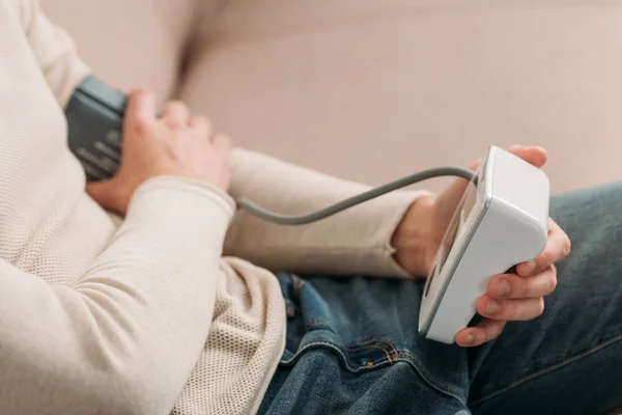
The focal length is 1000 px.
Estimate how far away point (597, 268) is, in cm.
100.4
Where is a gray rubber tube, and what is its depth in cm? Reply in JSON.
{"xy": [355, 198], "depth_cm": 102.5}
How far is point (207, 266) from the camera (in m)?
0.937
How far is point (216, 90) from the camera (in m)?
1.393
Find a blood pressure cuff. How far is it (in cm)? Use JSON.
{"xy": [95, 127], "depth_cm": 110.5}
